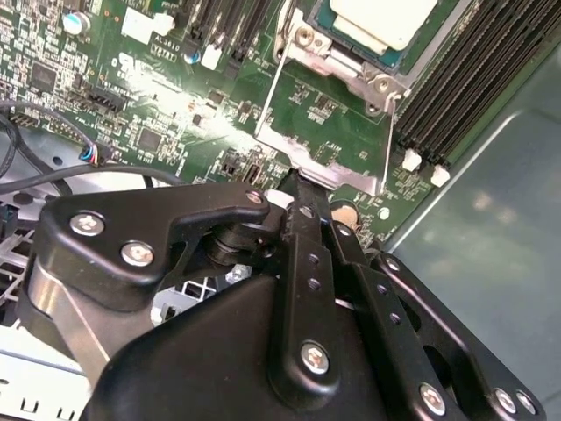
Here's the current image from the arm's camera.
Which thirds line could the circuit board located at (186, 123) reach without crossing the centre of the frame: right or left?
left
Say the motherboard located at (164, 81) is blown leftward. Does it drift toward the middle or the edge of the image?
the edge
